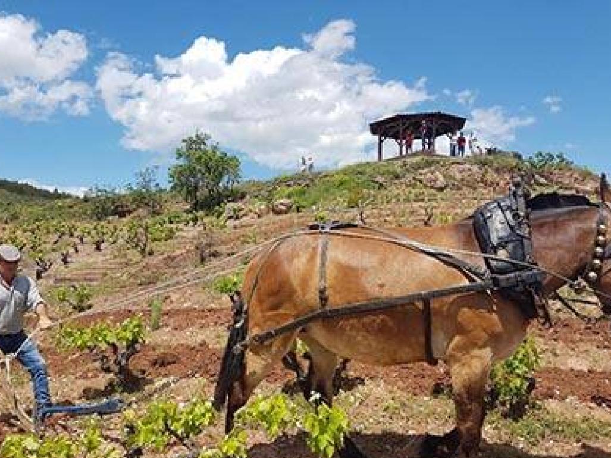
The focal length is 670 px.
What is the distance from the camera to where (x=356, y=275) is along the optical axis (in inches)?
200

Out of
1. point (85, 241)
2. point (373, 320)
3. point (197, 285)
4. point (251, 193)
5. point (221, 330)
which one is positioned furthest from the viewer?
point (251, 193)

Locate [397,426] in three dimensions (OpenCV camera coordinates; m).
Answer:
(0.94, 2.02, 6.86)

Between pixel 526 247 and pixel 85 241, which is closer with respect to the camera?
pixel 526 247

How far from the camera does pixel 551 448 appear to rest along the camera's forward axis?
6.28m

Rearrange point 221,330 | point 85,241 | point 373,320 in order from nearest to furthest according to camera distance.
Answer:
point 373,320
point 221,330
point 85,241

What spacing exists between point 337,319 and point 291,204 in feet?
86.2

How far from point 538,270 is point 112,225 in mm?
37459

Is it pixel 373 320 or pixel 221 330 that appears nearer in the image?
pixel 373 320

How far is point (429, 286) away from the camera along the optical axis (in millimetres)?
4832

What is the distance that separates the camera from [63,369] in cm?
1002

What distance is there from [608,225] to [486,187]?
99.7 feet

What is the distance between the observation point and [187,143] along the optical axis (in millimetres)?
41253

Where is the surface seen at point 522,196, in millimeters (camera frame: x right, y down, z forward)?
(1592, -238, 4943)

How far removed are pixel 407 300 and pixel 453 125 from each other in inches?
1605

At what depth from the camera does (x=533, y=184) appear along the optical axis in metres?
30.4

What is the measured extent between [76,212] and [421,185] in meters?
27.3

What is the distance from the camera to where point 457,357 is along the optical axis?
476 cm

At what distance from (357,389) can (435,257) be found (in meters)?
3.35

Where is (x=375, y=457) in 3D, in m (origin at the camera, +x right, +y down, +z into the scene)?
(0.63, 2.09, 6.12)

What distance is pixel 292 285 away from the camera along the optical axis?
5284mm

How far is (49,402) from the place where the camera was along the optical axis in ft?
22.0

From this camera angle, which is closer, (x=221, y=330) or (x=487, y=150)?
(x=221, y=330)
